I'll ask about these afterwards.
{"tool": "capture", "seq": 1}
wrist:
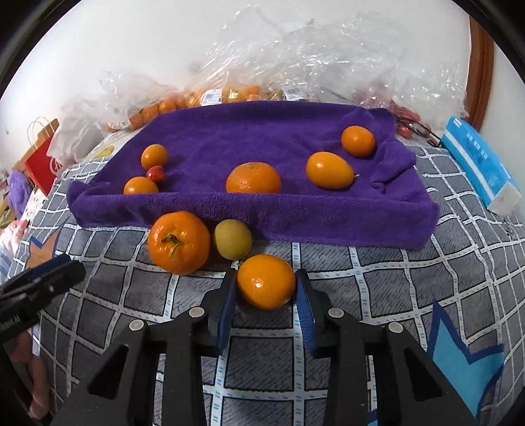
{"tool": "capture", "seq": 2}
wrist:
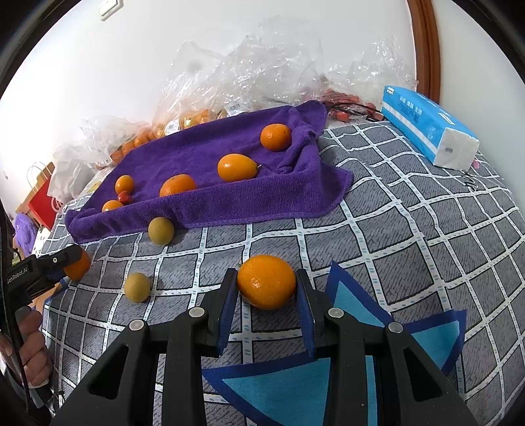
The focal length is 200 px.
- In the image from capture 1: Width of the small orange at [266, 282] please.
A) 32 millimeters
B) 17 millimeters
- A)
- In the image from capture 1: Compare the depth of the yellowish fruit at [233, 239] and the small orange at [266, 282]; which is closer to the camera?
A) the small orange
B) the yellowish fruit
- A)
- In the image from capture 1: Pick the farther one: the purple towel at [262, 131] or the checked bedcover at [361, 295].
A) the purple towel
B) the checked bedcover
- A)
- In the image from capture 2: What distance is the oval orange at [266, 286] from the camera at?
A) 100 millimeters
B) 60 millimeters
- A)
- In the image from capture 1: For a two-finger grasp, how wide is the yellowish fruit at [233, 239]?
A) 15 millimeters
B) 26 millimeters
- B)
